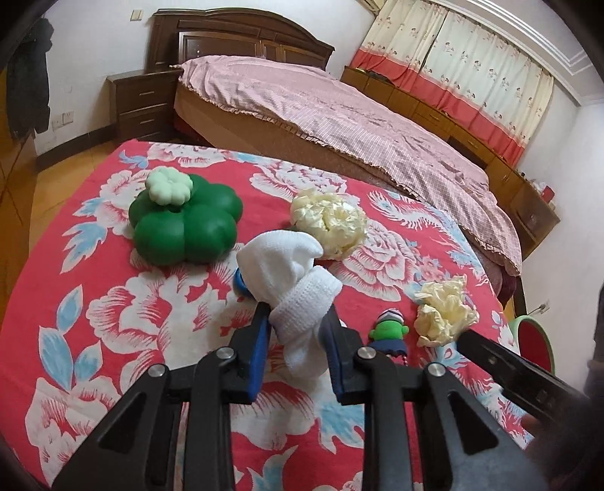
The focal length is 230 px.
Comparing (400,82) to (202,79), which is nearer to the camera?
(202,79)

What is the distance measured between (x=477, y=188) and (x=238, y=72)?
1467 millimetres

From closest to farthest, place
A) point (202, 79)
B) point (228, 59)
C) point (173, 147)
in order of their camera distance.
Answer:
1. point (173, 147)
2. point (202, 79)
3. point (228, 59)

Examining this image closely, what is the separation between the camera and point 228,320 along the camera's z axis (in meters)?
0.138

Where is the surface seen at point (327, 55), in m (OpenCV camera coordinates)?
(0.338, -2.307, 2.029)

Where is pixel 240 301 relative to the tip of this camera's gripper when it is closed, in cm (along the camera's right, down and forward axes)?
(-3.9, 0.0, 1.9)

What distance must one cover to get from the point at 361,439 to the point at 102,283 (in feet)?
0.664

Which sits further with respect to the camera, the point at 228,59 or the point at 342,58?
the point at 342,58

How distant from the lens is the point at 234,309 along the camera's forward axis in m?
0.145

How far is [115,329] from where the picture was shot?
105 mm

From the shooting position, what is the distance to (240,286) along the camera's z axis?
0.506ft

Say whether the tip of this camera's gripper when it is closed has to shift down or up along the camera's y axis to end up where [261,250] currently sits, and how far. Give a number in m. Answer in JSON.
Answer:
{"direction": "up", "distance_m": 0.035}

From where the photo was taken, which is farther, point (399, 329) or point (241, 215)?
point (241, 215)

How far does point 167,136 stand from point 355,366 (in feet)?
5.449

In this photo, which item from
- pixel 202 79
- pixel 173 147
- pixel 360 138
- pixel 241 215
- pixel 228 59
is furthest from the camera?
pixel 228 59

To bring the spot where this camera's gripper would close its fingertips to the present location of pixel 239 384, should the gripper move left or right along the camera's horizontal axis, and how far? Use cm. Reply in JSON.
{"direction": "left", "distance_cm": 2.0}

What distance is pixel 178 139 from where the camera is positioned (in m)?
1.264

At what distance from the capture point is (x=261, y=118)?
0.781 meters

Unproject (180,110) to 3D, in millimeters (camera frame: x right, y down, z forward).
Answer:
(-714, -838, 1073)

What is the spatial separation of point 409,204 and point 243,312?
0.301 metres

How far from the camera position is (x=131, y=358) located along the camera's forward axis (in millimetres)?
99

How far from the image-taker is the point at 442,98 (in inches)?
83.25

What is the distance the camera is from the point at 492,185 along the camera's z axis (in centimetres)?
191.6

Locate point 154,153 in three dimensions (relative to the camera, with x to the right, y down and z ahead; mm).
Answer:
(-185, -124, 236)

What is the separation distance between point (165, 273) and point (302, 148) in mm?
705

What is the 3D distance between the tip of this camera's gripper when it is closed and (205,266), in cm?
7.7

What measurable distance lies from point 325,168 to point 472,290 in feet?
1.969
